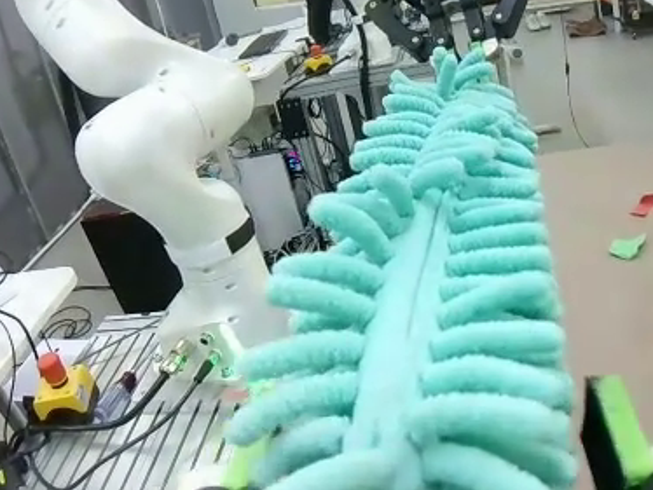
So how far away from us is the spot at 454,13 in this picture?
17.1 inches
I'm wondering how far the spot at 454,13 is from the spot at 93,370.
31.0 inches
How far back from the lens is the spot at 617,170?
30.8 inches
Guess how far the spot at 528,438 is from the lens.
4.1 inches
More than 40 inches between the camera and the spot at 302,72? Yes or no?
yes
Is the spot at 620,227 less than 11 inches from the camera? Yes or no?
no
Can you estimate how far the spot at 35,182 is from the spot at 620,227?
143.3 inches
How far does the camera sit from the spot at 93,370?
37.4 inches
